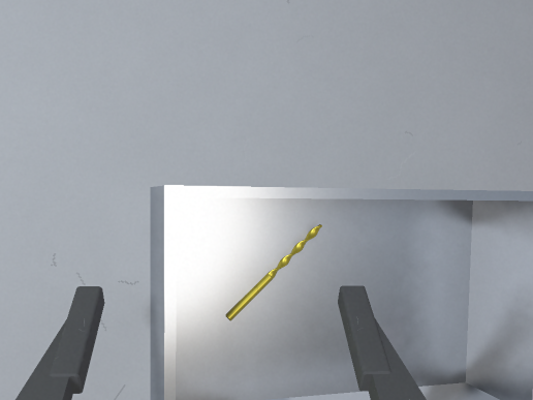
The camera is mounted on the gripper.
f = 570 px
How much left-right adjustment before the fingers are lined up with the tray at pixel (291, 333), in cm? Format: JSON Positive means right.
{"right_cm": 2.8}
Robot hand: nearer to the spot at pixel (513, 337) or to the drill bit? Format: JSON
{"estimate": "drill bit"}
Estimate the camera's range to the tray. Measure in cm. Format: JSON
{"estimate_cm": 23.0}
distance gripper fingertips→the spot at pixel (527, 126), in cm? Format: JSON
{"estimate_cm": 17.1}
